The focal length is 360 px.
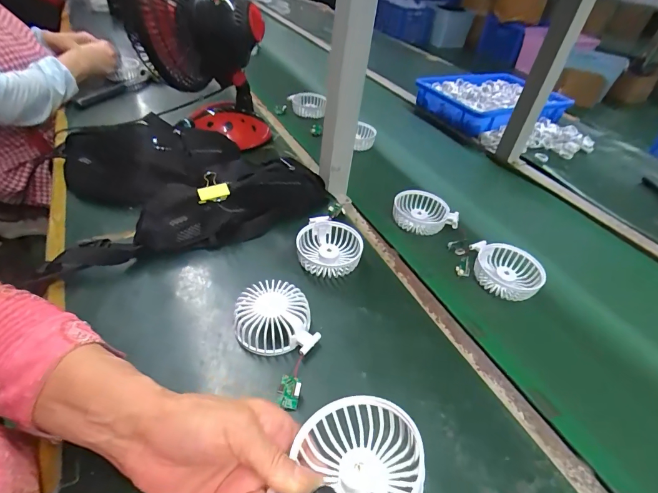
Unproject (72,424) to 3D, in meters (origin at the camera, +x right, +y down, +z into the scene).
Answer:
(-0.180, 0.125, 0.255)

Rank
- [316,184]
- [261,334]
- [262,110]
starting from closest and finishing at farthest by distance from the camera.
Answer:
[261,334]
[316,184]
[262,110]

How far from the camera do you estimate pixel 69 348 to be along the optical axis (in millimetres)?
279

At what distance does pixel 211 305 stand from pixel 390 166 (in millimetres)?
445

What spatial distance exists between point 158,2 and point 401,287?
0.548 m

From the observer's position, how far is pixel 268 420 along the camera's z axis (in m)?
0.252

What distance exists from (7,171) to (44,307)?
70.6 centimetres

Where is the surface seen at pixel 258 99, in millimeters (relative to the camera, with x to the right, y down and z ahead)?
(-168, -351, 870)

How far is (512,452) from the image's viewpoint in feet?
1.113

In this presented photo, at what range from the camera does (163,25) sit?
1.826 feet

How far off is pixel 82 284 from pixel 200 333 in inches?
6.26

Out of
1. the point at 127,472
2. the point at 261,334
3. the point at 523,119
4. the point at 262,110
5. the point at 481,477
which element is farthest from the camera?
the point at 262,110

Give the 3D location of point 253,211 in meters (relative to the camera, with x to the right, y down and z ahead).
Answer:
(-0.115, -0.054, 0.553)

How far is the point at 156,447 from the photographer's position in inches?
8.90

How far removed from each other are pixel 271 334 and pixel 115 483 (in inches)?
7.15

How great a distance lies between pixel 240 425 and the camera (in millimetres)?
224

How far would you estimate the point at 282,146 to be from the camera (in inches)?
29.30

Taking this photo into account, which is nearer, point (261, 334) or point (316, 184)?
point (261, 334)

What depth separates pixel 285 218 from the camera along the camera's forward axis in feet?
1.822

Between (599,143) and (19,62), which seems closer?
(19,62)

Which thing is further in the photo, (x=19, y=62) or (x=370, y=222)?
(x=19, y=62)

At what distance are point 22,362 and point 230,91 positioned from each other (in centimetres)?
79.1

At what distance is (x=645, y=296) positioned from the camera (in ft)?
1.907
